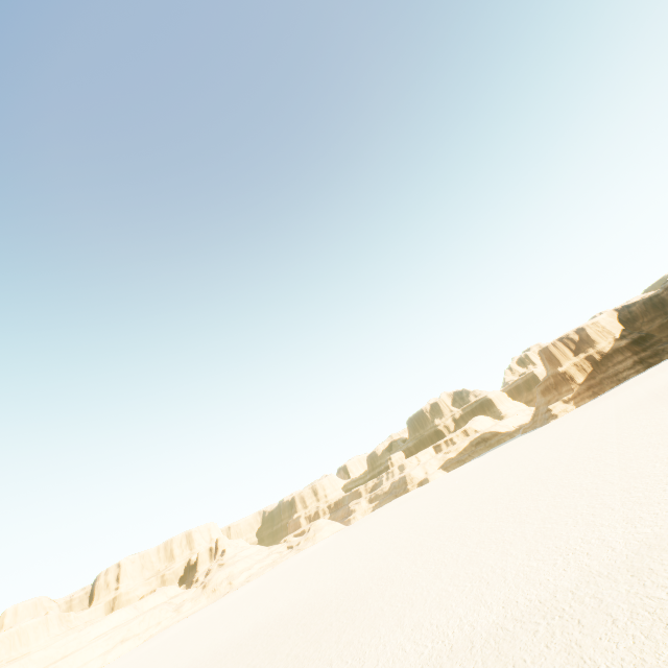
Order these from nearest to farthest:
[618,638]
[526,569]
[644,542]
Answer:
[618,638] → [644,542] → [526,569]

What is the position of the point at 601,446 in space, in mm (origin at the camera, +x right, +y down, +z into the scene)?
(19939, 8356, 24875)

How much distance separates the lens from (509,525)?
17.8m

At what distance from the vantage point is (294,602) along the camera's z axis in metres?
28.2

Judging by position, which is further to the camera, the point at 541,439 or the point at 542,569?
the point at 541,439

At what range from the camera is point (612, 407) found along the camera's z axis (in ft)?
145

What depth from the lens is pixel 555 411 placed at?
7256 centimetres

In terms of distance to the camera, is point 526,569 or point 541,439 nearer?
point 526,569

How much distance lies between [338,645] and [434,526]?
17038mm

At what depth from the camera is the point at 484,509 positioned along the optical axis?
24656 mm

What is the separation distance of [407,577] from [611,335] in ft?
265

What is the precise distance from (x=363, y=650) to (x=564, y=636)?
7.90m

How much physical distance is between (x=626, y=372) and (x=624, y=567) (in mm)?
78800

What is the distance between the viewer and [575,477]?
20234mm

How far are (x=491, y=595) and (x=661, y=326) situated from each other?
88.5m

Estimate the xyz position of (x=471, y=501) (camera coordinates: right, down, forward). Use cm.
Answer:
(1276, 1558, 3106)

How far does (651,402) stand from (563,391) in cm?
4802

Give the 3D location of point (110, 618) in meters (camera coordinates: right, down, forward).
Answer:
(-50.11, 63.65, 74.75)

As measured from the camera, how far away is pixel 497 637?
8914 millimetres

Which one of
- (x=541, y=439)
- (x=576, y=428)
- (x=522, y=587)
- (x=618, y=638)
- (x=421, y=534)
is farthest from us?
(x=541, y=439)

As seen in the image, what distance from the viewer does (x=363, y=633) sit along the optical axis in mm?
13984

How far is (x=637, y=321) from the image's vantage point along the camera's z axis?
246 feet

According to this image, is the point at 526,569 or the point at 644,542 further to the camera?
the point at 526,569
